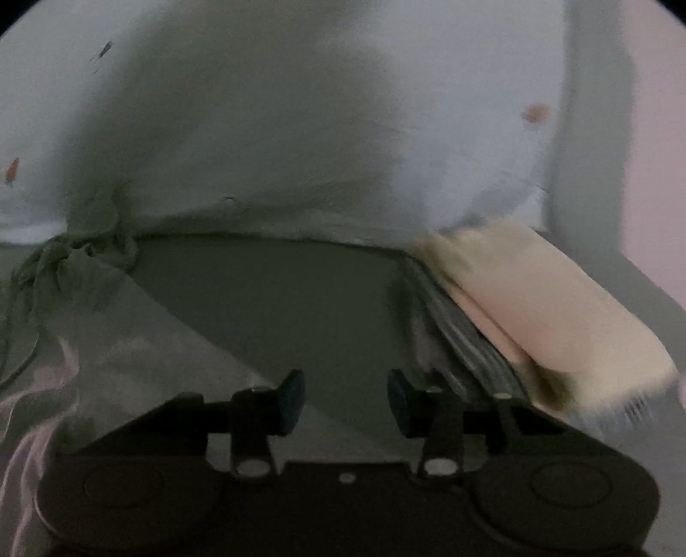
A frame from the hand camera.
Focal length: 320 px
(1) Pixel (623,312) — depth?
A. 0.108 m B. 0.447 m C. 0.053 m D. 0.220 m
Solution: D
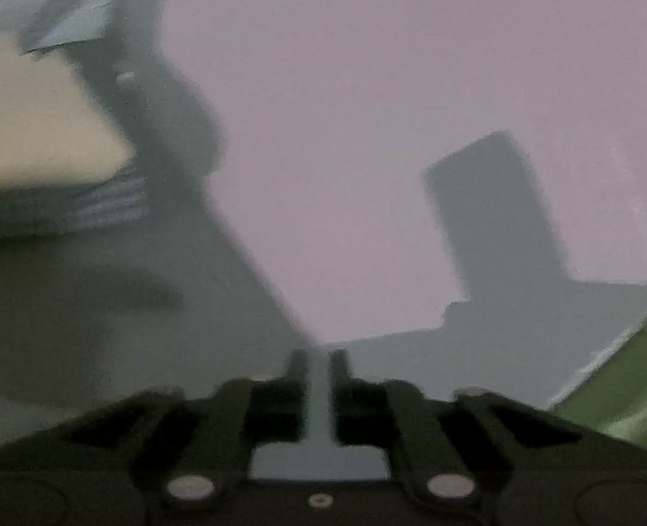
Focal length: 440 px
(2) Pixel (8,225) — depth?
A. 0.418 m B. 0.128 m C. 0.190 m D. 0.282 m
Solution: D
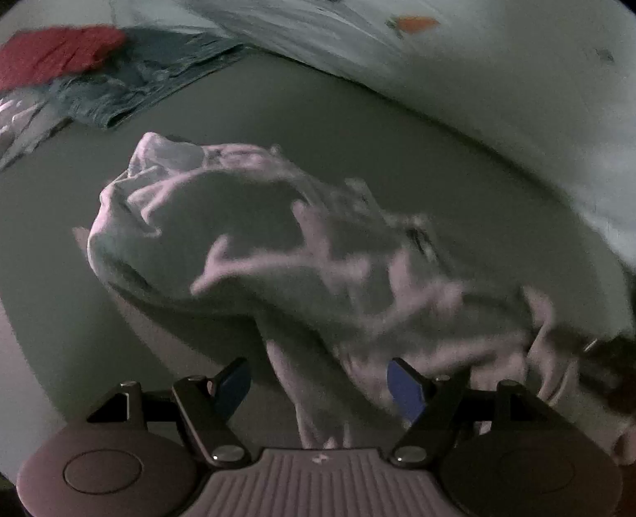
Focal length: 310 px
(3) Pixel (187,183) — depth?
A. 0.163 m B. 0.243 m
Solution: B
